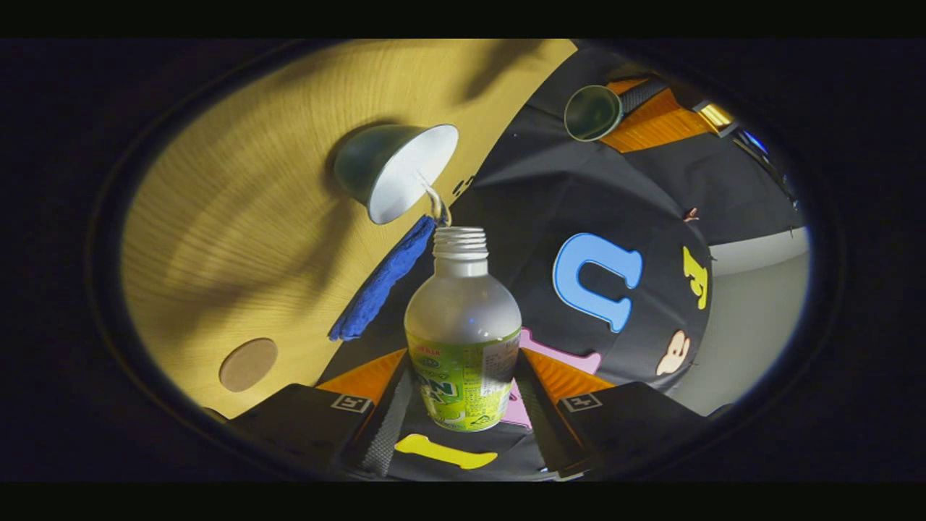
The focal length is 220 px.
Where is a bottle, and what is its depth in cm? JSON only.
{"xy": [461, 313], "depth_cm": 10.1}
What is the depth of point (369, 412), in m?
0.06
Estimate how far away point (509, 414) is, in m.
0.44
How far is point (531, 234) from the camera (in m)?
0.60
